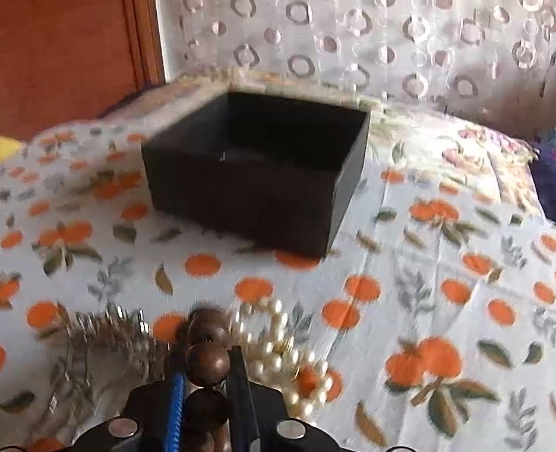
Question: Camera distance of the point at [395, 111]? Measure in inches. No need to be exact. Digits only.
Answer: 47

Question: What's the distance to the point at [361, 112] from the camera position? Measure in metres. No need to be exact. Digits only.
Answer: 0.27

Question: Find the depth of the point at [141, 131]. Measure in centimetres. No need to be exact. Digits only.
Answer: 37

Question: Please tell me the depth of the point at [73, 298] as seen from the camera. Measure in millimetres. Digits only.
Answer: 188

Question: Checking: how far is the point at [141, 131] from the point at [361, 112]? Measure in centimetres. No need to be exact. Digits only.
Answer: 24

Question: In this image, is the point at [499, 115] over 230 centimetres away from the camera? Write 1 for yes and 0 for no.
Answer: 0

